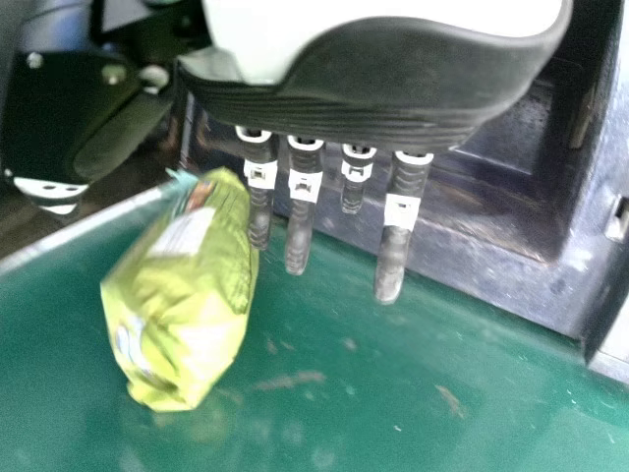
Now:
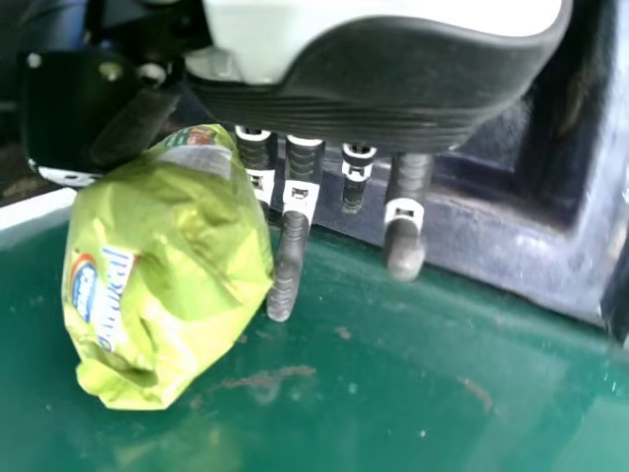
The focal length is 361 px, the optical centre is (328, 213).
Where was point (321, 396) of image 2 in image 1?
[327, 396]
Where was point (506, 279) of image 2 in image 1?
[496, 298]
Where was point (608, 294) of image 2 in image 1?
[585, 317]
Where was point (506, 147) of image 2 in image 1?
[524, 150]
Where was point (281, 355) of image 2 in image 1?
[299, 363]
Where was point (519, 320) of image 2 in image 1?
[504, 333]
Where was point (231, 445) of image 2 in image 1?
[261, 430]
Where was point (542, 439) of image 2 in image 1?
[494, 441]
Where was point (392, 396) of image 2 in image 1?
[380, 398]
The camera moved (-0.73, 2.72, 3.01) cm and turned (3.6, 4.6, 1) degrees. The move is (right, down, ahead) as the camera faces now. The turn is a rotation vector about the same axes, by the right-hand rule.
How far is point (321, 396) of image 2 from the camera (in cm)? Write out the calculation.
In image 1: (327, 396)
Lens distortion: too large to triangulate
Depth ≈ 9.3 cm
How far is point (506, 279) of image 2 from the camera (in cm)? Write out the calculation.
In image 1: (496, 298)
Lens distortion: too large to triangulate
Depth ≈ 17.8 cm
